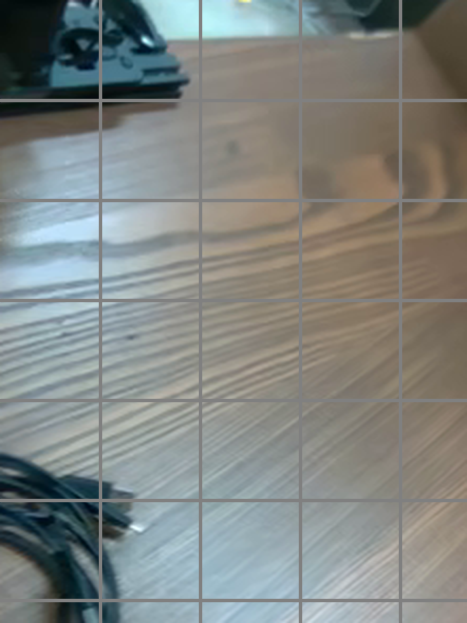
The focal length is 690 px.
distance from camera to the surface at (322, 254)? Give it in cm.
approximately 54.1 centimeters
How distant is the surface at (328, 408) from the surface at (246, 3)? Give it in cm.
approximately 211.9 centimeters
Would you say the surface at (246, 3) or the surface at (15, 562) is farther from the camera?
the surface at (246, 3)
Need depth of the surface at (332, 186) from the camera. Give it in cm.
approximately 59.2 centimeters
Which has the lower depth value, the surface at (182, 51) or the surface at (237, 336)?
the surface at (237, 336)
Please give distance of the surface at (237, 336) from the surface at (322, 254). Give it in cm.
approximately 12.3 centimeters
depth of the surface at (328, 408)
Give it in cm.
approximately 46.3 centimeters
